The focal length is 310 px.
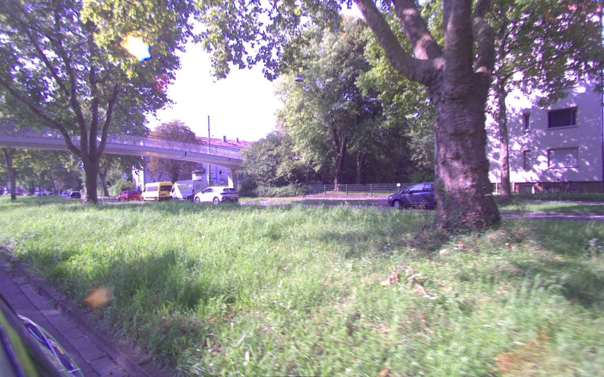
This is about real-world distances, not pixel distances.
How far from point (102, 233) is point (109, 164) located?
2343 inches

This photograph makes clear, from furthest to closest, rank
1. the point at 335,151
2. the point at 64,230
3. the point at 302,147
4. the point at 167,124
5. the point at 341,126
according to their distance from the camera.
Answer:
the point at 167,124, the point at 335,151, the point at 302,147, the point at 341,126, the point at 64,230

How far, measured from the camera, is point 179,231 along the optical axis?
7.18 meters

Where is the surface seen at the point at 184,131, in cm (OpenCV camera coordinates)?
(-1991, -959, 5549)

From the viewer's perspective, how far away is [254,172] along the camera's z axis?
37.2 m

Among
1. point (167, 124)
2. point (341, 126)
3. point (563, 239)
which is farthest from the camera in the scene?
point (167, 124)

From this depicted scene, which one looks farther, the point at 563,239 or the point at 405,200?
the point at 405,200

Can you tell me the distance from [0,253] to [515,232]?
34.6 ft

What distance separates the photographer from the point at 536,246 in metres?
4.19

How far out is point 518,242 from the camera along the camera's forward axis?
4.37 metres

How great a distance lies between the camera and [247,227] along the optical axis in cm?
717

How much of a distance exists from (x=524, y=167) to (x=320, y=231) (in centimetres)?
2441

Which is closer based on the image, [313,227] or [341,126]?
[313,227]

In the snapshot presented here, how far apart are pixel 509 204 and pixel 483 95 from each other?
14.6 m

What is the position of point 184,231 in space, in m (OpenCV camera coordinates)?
(-2.66, 1.02, 7.42)

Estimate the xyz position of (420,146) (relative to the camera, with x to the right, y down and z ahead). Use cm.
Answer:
(1906, -623, 4874)

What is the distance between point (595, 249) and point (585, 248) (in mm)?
122

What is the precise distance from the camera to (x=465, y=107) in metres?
4.68

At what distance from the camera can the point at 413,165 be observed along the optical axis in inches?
1855

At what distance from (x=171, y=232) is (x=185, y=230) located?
0.64 meters

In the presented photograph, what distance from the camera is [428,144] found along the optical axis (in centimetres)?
4567

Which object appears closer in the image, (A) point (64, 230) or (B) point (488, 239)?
(B) point (488, 239)

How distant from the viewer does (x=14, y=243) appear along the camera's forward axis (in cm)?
749
